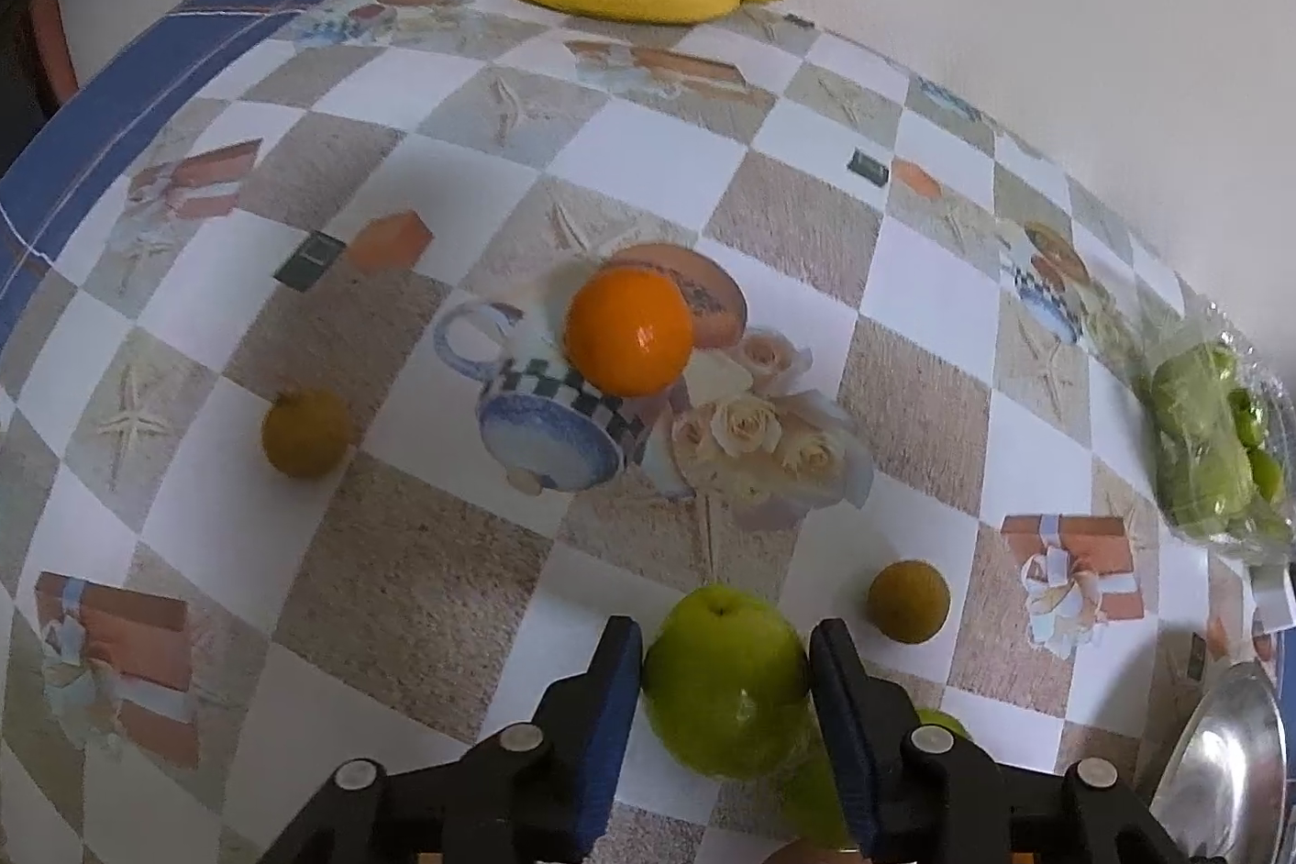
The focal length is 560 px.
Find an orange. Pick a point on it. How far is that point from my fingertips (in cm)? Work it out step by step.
Where the fingertips would meet: pixel (717, 629), depth ≈ 13.1 cm
Orange: pixel (629, 324), depth ≈ 13.9 cm
Ahead = object depth - fingertip depth = 13.9 - 13.1 = 0.8 cm
Right of the fingertips ≈ -2.3 cm
Down from the fingertips ≈ -7.5 cm
Total distance = √(ahead² + right² + down²) = √(0.8² + (-2.3)² + (-7.5)²) = 7.9 cm
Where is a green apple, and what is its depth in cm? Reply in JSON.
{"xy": [726, 676], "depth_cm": 10.8}
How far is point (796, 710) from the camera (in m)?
0.111
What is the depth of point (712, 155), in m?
0.209
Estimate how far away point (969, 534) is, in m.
0.188
